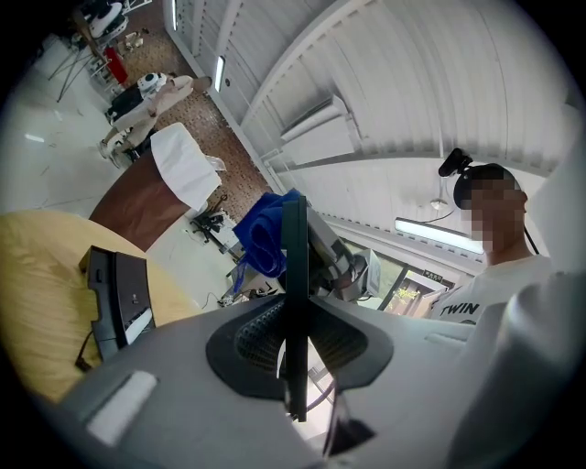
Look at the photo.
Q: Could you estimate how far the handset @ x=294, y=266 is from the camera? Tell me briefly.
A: Roughly 0.11 meters.
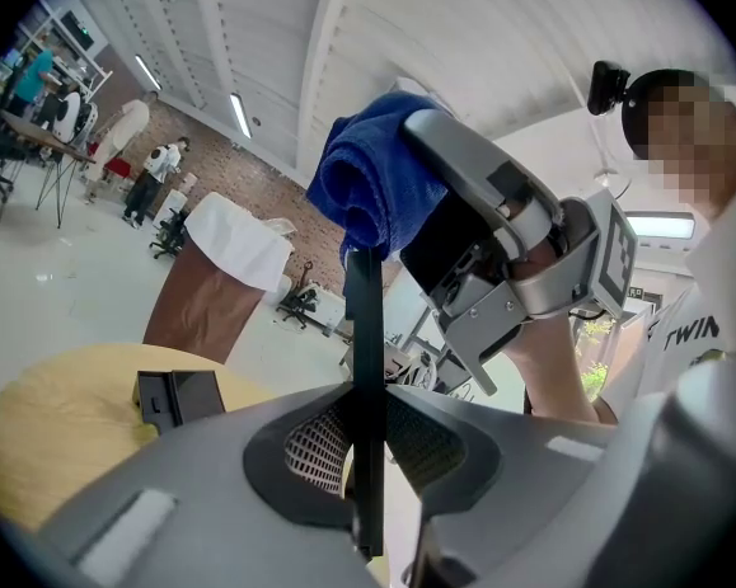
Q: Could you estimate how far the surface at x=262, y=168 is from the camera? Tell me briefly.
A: Roughly 3.37 meters.
